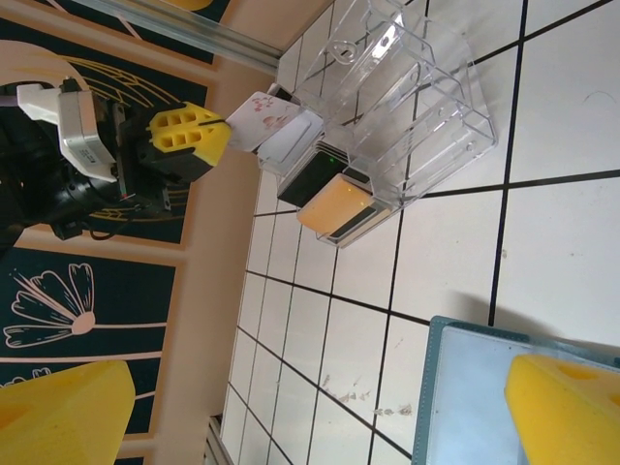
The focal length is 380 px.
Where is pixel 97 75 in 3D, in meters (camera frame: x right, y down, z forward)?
(-0.364, -0.277, 0.650)

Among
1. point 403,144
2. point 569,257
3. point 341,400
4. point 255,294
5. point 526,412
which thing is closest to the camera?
point 526,412

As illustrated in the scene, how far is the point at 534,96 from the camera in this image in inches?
9.43

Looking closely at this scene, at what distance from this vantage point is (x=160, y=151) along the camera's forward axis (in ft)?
1.044

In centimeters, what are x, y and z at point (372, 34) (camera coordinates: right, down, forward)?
(7.0, -22.5, 42.3)

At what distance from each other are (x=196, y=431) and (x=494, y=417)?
66.4 cm

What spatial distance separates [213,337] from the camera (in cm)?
73.7

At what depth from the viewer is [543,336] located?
21.1 cm

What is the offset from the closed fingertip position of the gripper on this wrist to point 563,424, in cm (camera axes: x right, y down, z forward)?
(4.7, 0.2, -2.0)

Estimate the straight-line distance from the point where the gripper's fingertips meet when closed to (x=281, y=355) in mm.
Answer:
433

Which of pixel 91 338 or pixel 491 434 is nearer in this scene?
pixel 491 434

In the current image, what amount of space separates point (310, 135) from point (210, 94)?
467 millimetres

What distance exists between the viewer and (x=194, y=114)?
32.6cm

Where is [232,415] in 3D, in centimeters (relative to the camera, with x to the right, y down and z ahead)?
(-13.0, 29.9, 63.8)

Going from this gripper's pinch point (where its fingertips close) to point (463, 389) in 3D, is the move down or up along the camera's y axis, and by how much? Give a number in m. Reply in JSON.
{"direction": "down", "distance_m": 0.058}

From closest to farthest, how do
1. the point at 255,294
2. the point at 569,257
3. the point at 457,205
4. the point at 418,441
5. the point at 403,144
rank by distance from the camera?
the point at 569,257
the point at 418,441
the point at 457,205
the point at 403,144
the point at 255,294

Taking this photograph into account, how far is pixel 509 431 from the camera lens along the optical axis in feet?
0.679

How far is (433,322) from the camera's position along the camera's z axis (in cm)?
24.8

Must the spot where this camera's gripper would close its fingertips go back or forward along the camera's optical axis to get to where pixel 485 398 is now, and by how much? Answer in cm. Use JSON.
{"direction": "forward", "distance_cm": 12.8}

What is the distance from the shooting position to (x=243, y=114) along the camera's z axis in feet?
1.089

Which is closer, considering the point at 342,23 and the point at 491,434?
the point at 491,434

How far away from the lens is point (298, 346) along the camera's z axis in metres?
0.466

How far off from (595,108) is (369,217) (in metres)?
0.189

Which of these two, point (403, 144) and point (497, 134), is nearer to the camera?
point (497, 134)

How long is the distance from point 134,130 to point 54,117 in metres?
0.064

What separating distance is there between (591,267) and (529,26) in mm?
164

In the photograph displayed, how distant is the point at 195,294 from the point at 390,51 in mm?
539
